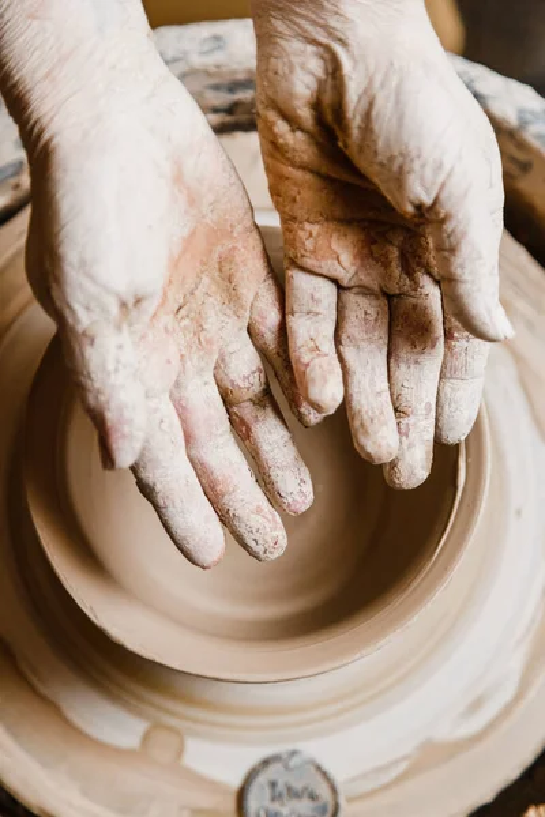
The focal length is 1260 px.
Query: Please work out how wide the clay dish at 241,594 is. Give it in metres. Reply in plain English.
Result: For the clay dish at 241,594, the width is 0.19 metres.
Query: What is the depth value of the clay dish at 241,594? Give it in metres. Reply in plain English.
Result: The clay dish at 241,594 is at a depth of 0.57 metres.
